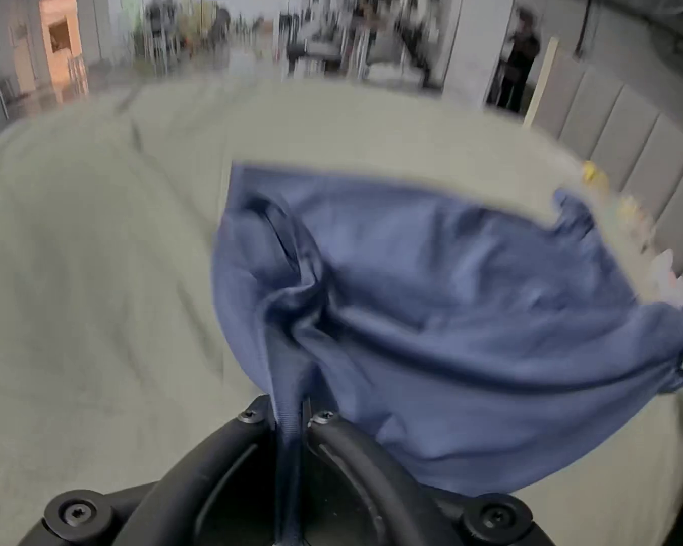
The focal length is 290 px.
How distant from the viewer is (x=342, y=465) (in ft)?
0.217

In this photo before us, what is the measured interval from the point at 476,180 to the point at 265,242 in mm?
334

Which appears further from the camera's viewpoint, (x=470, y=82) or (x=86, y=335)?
(x=470, y=82)

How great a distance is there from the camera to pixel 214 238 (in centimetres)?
20.2

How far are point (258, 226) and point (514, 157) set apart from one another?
589 mm

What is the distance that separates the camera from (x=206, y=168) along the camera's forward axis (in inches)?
10.57

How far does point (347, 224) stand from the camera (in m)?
0.233

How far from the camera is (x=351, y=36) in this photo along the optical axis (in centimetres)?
294.4

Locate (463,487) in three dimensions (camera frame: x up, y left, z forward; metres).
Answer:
(-0.115, -0.073, 0.122)

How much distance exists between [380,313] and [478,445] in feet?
0.347

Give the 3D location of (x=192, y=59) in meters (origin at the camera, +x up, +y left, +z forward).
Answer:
(3.602, 2.290, 3.445)

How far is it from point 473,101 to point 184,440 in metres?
3.187

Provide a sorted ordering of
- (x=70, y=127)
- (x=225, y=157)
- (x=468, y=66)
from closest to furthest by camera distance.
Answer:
(x=225, y=157), (x=70, y=127), (x=468, y=66)

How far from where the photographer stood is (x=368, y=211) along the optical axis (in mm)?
248

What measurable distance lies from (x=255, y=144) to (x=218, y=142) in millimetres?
50

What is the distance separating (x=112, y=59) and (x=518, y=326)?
7.007 m

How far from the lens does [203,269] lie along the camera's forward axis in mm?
183

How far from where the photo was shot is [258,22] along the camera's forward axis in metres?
4.049

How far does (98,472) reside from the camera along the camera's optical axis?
0.084 meters

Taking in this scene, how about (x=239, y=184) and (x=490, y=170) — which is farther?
(x=490, y=170)

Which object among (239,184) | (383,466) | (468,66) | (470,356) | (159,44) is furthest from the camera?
(159,44)

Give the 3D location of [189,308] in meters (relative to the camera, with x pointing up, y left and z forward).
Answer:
(-0.023, 0.094, 0.161)

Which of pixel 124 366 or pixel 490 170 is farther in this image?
pixel 490 170
